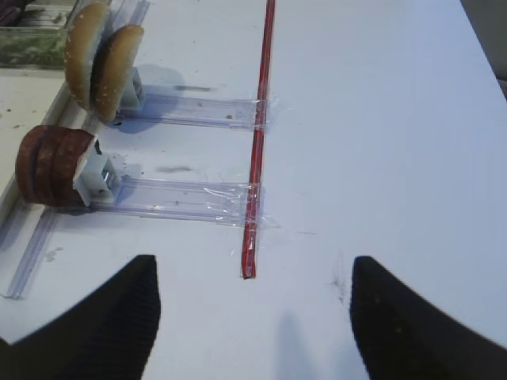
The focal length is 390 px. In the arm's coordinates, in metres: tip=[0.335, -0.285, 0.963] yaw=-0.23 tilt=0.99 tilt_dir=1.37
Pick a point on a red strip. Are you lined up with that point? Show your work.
Red strip: at (261, 134)
Where the gripper would land, going straight down: (263, 375)
Offset right in the image ≈ 0.000 m
Offset up in the image ≈ 0.215 m
Image right, in the arm's axes = (cos(yaw), sin(yaw)) = (cos(-0.23), sin(-0.23)) = (0.974, -0.228)
Image up, in the arm's axes = (-sin(yaw), cos(yaw)) = (0.228, 0.974)
Move = offset right × image right + offset up × image up = 0.000 × (0.974, -0.228) + 0.215 × (0.228, 0.974) = (0.049, 0.209) m
Target = tip + move = (0.335, -0.285) + (0.049, 0.209) = (0.384, -0.076) m
Length of the move = √(0.049² + 0.209²) = 0.215 m
Lined up (within 0.02 m)? 0.215 ≥ 0.02, so no
